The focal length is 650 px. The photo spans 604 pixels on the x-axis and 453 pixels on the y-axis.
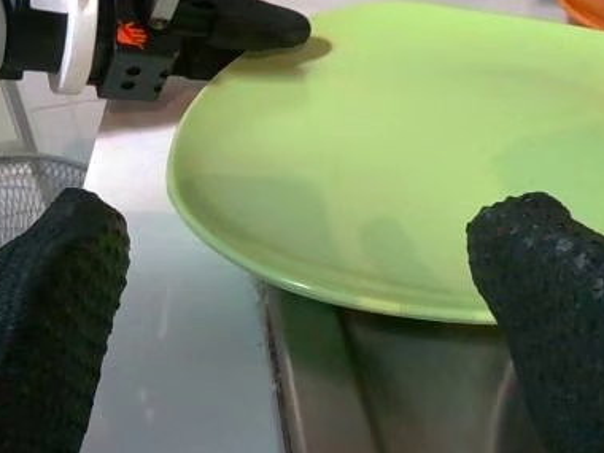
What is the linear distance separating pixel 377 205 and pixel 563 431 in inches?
5.46

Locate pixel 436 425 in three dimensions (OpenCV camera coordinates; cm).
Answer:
(3.2, 4.7, 15.8)

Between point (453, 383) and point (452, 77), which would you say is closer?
point (453, 383)

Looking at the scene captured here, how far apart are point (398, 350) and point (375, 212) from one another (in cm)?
5.2

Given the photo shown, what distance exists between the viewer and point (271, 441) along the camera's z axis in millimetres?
159

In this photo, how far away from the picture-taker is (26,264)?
0.073m

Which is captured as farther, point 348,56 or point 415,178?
point 348,56

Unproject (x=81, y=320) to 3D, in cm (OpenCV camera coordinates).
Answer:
(-2.8, 1.2, 8.0)

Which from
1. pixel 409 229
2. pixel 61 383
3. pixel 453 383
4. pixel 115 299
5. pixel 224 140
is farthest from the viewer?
pixel 224 140

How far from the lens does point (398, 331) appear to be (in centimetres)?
18.1

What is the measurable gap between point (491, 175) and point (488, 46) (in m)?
0.096

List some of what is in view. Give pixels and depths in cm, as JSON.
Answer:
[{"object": "plate", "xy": [474, 143], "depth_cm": 24.4}]

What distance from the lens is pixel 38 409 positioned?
6.8cm

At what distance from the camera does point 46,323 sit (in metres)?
0.070

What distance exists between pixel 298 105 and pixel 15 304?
0.207 meters

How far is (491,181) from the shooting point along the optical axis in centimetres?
22.5

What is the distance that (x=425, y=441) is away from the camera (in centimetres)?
15.5

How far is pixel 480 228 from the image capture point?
102 mm
